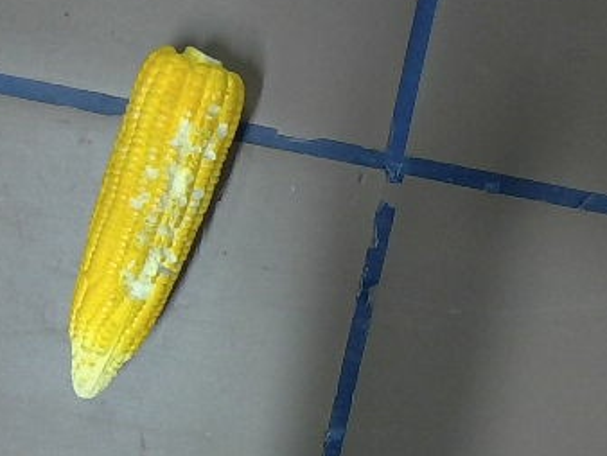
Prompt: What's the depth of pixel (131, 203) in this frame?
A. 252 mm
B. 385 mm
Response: B

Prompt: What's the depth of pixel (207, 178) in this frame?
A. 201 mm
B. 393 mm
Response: B

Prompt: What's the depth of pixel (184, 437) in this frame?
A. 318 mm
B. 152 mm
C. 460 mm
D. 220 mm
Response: C

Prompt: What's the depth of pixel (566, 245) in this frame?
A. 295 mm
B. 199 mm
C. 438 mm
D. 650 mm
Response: C

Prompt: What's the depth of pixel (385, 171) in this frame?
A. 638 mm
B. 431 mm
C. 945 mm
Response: B

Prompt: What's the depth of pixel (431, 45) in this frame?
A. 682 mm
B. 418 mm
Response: B

